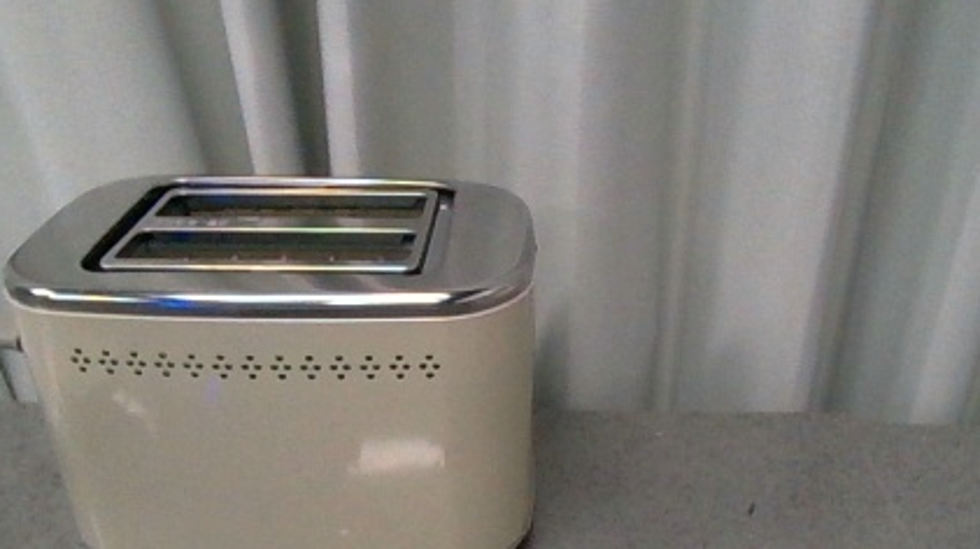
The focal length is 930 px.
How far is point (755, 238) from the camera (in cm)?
61.5
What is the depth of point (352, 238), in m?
0.46
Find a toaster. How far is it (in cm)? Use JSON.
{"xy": [280, 391], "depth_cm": 42.4}
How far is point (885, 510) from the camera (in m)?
0.56
